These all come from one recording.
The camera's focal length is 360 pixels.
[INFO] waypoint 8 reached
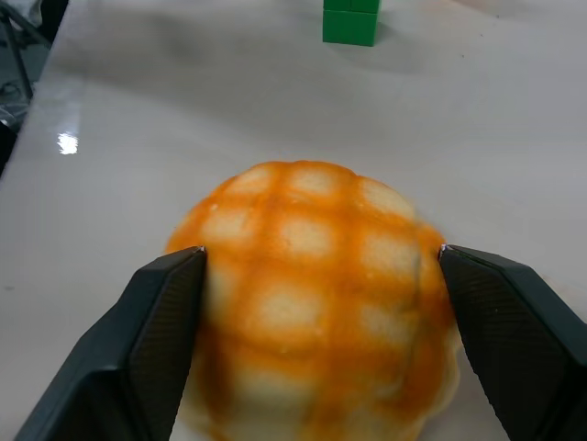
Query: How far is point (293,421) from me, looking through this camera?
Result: 7.5 cm.
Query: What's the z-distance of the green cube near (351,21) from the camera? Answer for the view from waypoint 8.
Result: 21.6 cm.
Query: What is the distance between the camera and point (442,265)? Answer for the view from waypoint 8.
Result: 9.3 cm.
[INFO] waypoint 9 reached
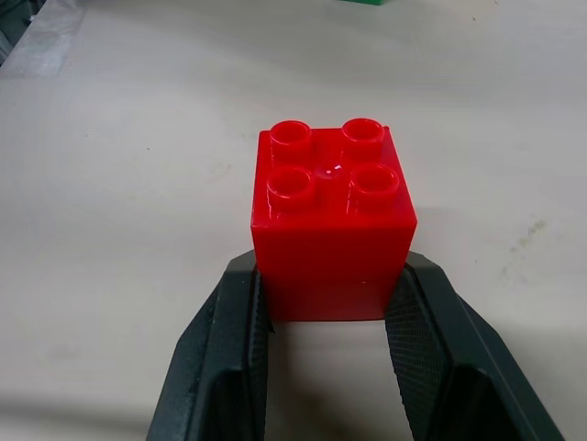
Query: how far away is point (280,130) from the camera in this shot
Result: 8.6 cm.
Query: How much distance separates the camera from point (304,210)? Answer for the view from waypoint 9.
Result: 7.0 cm.
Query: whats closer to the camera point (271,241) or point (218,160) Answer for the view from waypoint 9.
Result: Point (271,241).
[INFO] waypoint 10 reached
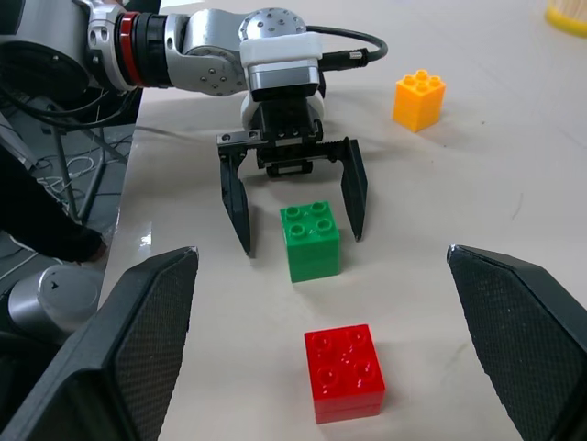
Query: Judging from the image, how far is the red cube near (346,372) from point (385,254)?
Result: 10.5 cm.
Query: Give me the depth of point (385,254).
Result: 24.5 cm.
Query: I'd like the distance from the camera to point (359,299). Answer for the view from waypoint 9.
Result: 8.4 cm.
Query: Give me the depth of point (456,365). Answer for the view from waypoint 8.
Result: 9.0 cm.
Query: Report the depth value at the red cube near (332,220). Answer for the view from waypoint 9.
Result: 6.9 cm.
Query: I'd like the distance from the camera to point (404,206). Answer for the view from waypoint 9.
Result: 7.1 cm.
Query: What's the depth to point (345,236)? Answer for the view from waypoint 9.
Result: 6.9 cm.
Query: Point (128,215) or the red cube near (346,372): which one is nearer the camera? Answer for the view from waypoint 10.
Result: The red cube near (346,372).
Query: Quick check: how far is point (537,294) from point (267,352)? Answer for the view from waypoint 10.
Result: 16.1 cm.
